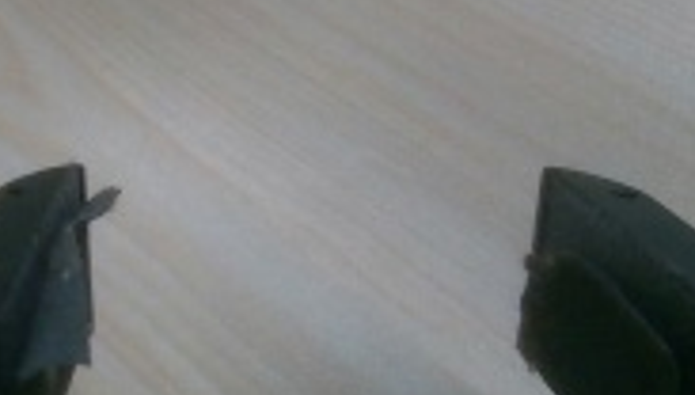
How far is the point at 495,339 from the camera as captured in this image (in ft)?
0.468

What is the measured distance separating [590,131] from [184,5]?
0.290ft

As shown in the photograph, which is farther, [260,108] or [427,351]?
[260,108]

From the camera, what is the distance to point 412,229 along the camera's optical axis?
0.153 meters

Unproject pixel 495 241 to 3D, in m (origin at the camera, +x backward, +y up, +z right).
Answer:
(-0.152, -0.008, 0.026)

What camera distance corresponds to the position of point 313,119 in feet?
0.539

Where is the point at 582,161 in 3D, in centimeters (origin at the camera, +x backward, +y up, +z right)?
(-15.9, 0.7, 4.3)

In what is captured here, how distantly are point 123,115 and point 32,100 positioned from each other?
2.1cm

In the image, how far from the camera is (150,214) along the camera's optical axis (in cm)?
15.4

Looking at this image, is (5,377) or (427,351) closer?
(5,377)

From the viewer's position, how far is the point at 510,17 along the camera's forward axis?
0.577 ft

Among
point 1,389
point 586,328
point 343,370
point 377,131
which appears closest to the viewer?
point 1,389

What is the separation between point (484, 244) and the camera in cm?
15.1

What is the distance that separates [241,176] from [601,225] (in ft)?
0.272

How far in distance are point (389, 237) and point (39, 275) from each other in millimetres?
83

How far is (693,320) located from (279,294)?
0.082m

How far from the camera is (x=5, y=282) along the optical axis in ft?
0.230

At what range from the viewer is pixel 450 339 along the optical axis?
0.143 m

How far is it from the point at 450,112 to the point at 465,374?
52 millimetres

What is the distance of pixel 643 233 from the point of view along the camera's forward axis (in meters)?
0.086

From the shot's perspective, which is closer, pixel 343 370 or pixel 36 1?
pixel 343 370

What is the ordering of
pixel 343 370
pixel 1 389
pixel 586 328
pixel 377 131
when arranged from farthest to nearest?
pixel 377 131, pixel 343 370, pixel 586 328, pixel 1 389

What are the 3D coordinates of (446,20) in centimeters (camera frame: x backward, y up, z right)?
(-17.6, 3.7, 2.0)
